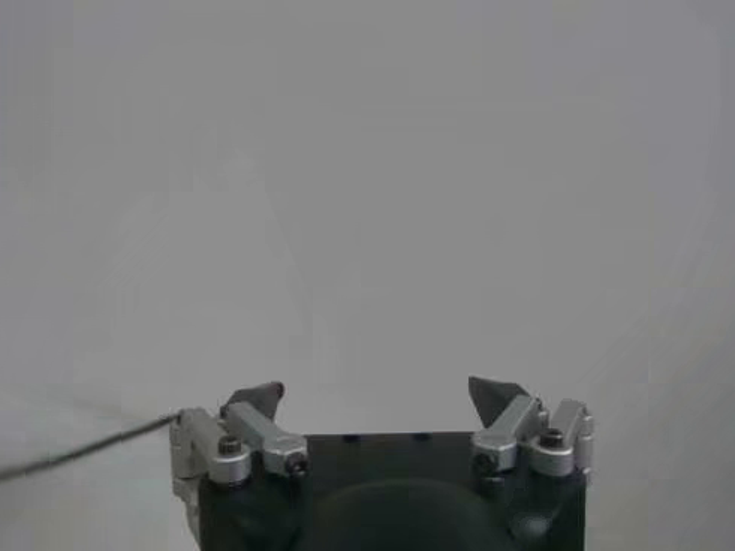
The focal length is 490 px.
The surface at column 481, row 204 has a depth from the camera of 0.399 m.
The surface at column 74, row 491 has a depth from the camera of 0.431 m.
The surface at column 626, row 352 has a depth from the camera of 0.418 m.
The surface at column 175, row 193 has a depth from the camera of 0.449 m.
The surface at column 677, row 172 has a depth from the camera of 0.384 m.
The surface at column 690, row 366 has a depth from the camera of 0.418 m.
